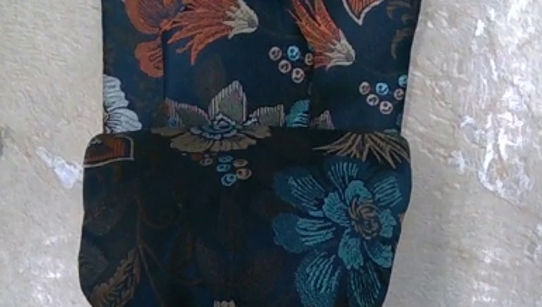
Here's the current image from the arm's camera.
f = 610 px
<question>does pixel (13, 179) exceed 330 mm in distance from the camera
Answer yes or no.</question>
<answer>No.</answer>
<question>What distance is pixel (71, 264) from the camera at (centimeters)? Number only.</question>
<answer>15.7</answer>
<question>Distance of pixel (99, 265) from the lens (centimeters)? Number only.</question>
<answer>10.5</answer>
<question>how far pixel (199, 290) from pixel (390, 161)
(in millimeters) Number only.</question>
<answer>41</answer>
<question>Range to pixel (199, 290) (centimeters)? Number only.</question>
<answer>10.3</answer>
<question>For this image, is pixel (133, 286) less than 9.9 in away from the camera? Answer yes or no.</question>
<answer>Yes.</answer>
